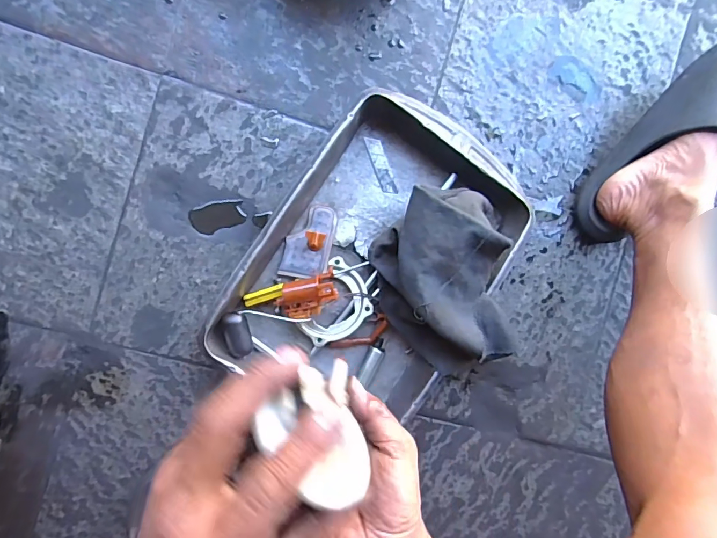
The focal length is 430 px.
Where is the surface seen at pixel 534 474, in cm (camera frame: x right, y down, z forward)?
(22.6, 26.3, 54.2)

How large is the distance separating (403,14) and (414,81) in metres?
0.078

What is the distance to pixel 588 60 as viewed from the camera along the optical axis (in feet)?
1.744

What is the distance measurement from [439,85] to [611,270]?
1.053ft

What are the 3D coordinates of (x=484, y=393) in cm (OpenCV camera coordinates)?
(15.8, 15.6, 53.1)

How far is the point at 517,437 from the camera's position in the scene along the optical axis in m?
0.537

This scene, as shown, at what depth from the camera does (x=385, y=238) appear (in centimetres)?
46.5

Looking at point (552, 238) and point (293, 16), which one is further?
point (552, 238)

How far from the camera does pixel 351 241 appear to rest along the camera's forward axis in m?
0.495

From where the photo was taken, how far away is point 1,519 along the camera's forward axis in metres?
0.464

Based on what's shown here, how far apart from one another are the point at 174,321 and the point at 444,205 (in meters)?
0.320

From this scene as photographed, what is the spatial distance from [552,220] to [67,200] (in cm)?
55.9

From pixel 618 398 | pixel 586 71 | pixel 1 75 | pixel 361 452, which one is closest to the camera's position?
pixel 361 452

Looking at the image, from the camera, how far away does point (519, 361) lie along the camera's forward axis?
532mm

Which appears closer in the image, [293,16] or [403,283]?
[403,283]

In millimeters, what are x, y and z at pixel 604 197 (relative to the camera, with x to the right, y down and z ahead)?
(296, -85, 506)

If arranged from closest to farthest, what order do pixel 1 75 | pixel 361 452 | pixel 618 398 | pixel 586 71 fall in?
pixel 361 452 → pixel 618 398 → pixel 1 75 → pixel 586 71

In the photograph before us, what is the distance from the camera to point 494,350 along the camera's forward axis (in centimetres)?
47.4

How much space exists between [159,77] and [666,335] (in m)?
0.577

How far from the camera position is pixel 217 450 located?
0.627 feet

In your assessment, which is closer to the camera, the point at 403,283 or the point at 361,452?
the point at 361,452

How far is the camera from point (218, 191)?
0.484 m

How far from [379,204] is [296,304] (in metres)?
0.153
